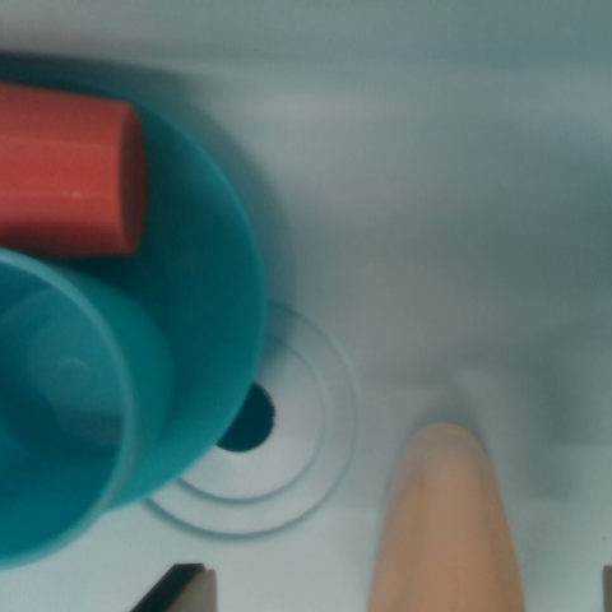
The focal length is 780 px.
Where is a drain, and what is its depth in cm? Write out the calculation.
Pixel: (254, 421)
Edge pixels: (218, 532), (333, 346)
Size in the image = √((333 - 218)² + (532 - 346)²) = 219 px
Actual size ≈ 5.3 cm
Depth = focal length · actual size / size in the image = 780 · 5.3 / 219 = 18.9 cm
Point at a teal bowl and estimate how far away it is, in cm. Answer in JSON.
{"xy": [209, 293], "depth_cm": 17.3}
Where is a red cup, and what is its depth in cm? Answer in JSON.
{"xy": [65, 172], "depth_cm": 14.5}
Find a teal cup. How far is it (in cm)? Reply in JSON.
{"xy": [56, 408], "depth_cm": 18.1}
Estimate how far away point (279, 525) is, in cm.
18.9
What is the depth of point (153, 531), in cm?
18.9
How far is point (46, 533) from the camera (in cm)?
14.4
